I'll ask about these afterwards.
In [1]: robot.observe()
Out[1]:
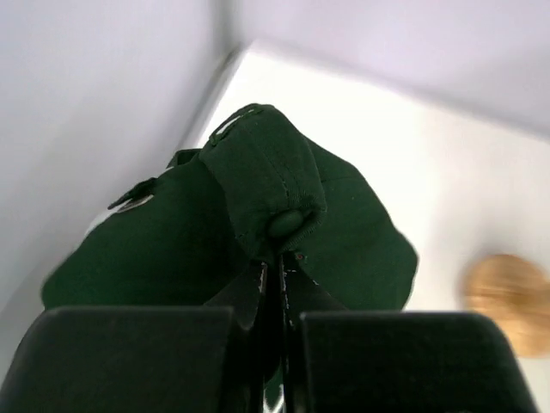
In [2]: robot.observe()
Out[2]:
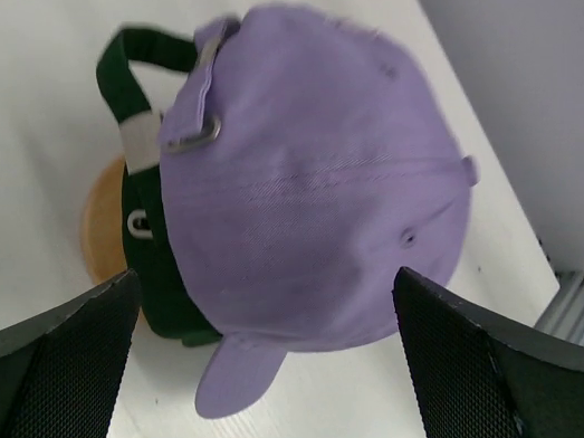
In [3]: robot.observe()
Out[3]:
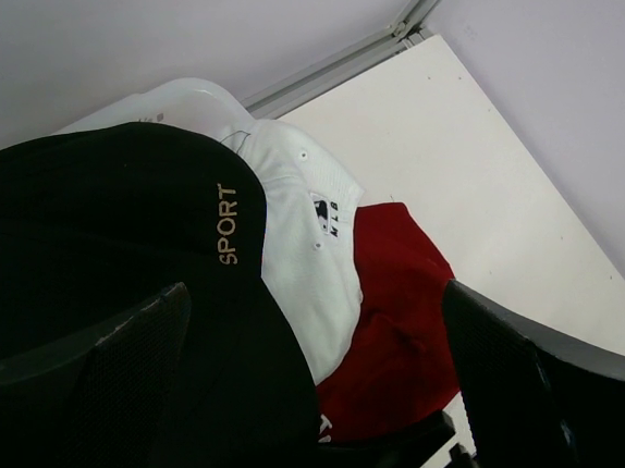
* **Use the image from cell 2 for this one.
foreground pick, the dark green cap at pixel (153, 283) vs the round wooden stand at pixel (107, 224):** The dark green cap.
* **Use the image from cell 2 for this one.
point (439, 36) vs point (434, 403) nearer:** Point (434, 403).
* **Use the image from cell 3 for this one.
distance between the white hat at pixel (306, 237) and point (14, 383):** 8.4 inches.
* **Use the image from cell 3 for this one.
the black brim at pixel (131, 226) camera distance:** 9.5 inches.
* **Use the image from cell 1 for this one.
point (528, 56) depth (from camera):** 21.5 inches.
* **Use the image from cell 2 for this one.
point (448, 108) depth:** 25.8 inches.
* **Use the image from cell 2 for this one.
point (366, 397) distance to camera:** 17.7 inches.
